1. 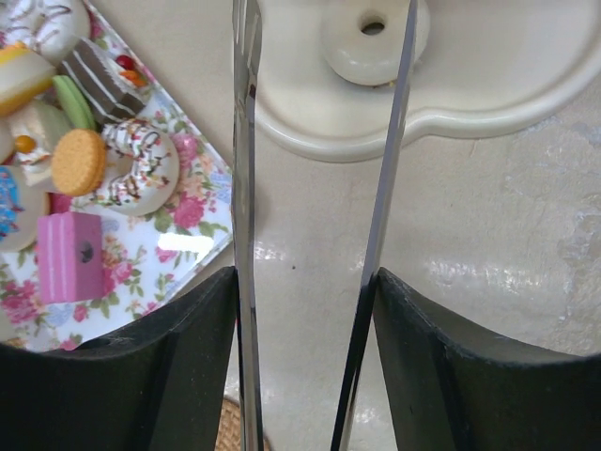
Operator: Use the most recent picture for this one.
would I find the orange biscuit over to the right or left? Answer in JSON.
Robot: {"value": "left"}
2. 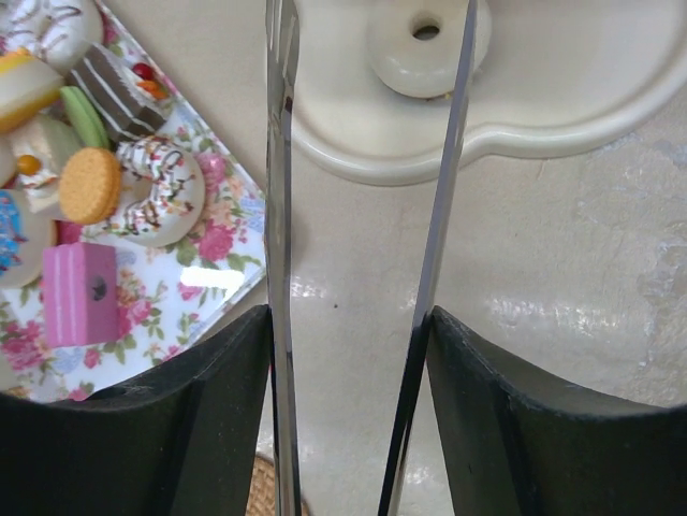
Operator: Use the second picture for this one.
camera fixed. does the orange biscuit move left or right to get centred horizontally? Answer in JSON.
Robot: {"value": "right"}
